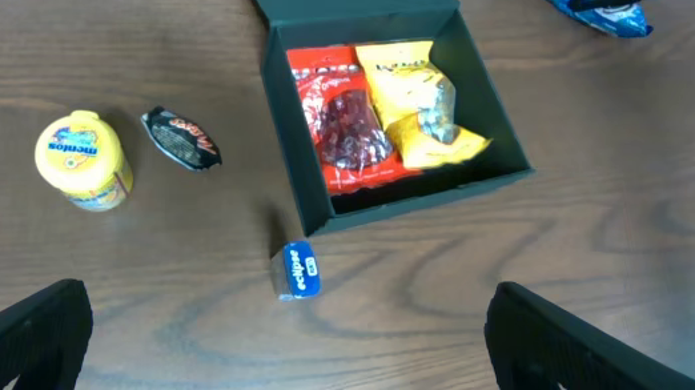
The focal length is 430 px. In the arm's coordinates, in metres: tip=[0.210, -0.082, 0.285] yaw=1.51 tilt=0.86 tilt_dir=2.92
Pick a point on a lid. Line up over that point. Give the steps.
Lid: pixel (79, 152)
Going straight down, the gripper lands at: (216, 321)
Gap right in the picture ≈ -0.107 m
Gap up in the picture ≈ 0.107 m
Picture right, in the arm's axes = (cos(yaw), sin(yaw)) = (cos(1.51), sin(1.51)) = (0.061, 0.998)
Picture up, in the arm's axes = (-sin(yaw), cos(yaw)) = (-0.998, 0.061)
Move = gap right · picture right + gap up · picture up = -0.107 · (0.061, 0.998) + 0.107 · (-0.998, 0.061) = (-0.113, -0.100) m
Goal = tip + move = (0.210, -0.082) + (-0.113, -0.100) = (0.097, -0.182) m
Length of the move = √((-0.113)² + (-0.100)²) = 0.151 m
Lined up to begin with (within 0.02 m)? 0.151 ≥ 0.02, so no
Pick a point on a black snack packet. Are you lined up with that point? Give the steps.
Black snack packet: pixel (183, 141)
Going straight down, the gripper lands at: (216, 321)
Gap right in the picture ≈ -0.042 m
Gap up in the picture ≈ 0.153 m
Picture right, in the arm's axes = (cos(yaw), sin(yaw)) = (cos(1.51), sin(1.51)) = (0.061, 0.998)
Picture up, in the arm's axes = (-sin(yaw), cos(yaw)) = (-0.998, 0.061)
Move = gap right · picture right + gap up · picture up = -0.042 · (0.061, 0.998) + 0.153 · (-0.998, 0.061) = (-0.155, -0.033) m
Goal = tip + move = (0.210, -0.082) + (-0.155, -0.033) = (0.055, -0.115) m
Length of the move = √((-0.155)² + (-0.033)²) = 0.158 m
Lined up (within 0.02 m)? 0.158 ≥ 0.02, so no
